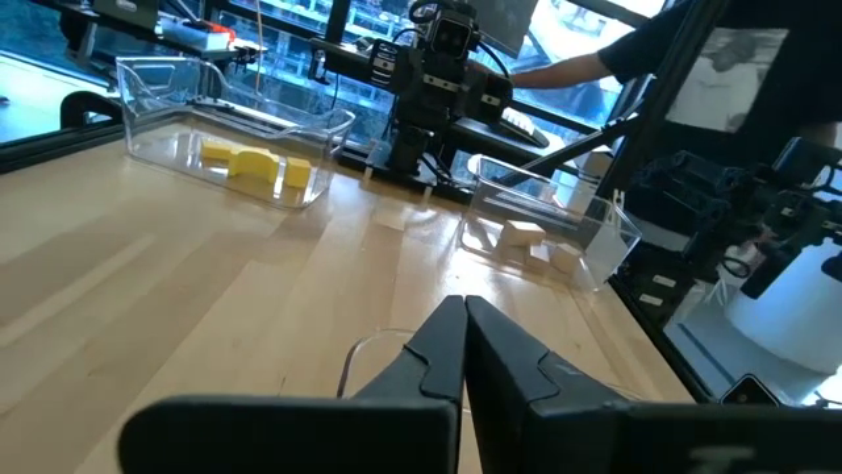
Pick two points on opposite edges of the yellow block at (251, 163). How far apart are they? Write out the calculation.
True size ≈ 6.1 cm
Opposite edges: (230, 160), (278, 168)
Size in the image = √((278 − 230)² + (168 − 160)²) = 49 px
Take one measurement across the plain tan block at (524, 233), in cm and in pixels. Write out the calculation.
True size ≈ 6.2 cm
Opposite edges: (501, 233), (545, 233)
Size in the image = 545 − 501 = 44 px
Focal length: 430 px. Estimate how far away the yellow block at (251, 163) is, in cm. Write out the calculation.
Depth = focal length × true size / size in the image = 430 × 6.1 / 49 = 53.5 cm
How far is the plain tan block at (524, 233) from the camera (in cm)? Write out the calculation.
Depth = focal length × true size / size in the image = 430 × 6.2 / 44 = 60.6 cm
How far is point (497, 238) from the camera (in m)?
0.634
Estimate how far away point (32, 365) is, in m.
0.243
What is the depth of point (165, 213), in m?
0.432
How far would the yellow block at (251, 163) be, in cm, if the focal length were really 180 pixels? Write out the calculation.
Depth = focal length × true size / size in the image = 180 × 6.1 / 49 = 22.4 cm
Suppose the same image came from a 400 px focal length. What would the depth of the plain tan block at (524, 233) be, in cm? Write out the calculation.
Depth = focal length × true size / size in the image = 400 × 6.2 / 44 = 56.4 cm
